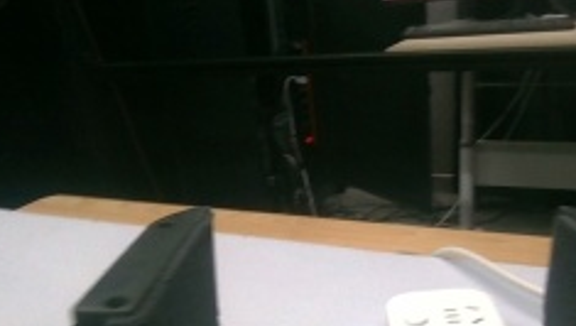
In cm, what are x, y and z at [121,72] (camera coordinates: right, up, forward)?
(-44.6, 24.1, 149.3)

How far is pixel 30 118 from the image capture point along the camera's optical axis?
140.1cm

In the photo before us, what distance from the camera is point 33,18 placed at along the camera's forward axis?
1415 millimetres

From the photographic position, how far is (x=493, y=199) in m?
2.051

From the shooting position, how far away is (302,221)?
60.6cm

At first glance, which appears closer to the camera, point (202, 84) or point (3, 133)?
point (3, 133)

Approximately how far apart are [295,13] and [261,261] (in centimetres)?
186.8

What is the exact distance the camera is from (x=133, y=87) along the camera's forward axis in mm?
1669

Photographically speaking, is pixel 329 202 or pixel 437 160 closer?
pixel 437 160

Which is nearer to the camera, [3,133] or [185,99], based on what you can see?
[3,133]

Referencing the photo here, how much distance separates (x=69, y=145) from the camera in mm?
1501

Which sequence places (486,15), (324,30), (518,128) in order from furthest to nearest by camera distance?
(324,30) > (518,128) > (486,15)

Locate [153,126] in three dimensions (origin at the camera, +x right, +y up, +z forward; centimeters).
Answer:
(-41.7, 11.2, 171.1)

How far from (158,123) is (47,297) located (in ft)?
4.227

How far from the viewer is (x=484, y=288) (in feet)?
1.288

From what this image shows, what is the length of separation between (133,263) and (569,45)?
44.11 inches

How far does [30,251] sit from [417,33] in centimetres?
118.3

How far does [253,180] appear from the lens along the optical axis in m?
1.834

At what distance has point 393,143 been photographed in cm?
219.4

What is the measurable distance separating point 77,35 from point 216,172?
1.902 feet

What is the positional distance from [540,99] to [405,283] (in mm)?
1791

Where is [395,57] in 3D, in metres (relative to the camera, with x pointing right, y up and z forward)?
(0.226, 0.218, 1.117)

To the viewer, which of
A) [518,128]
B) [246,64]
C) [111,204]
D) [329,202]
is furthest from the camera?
[329,202]
